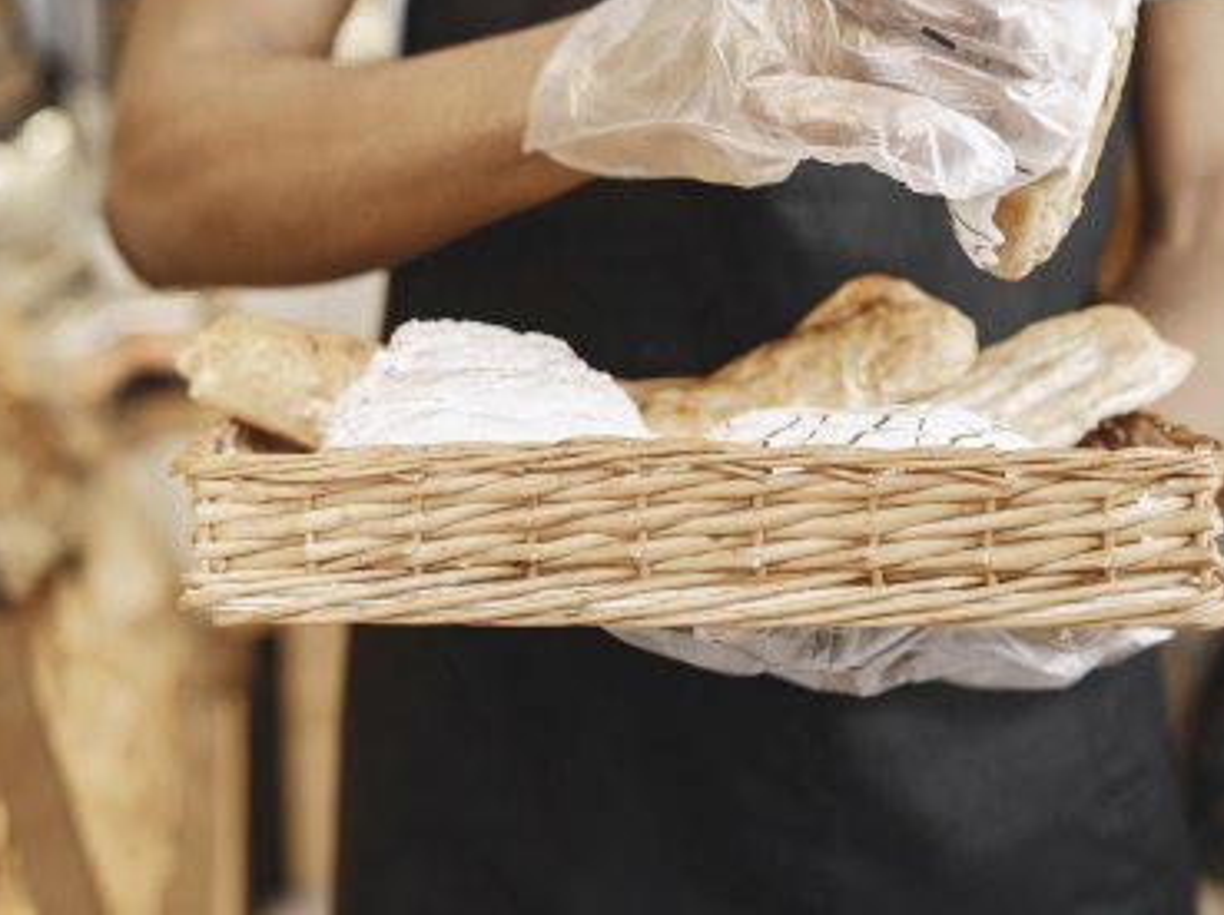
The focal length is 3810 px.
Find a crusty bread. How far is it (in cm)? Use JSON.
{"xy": [830, 359], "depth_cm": 154.8}
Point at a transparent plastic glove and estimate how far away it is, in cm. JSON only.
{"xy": [840, 41], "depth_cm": 138.3}
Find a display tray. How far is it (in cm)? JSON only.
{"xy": [708, 538], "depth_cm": 133.7}
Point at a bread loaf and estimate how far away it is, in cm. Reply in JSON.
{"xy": [1069, 177], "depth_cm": 134.8}
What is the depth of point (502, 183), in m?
1.580
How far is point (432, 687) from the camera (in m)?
1.825
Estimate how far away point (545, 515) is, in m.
1.341
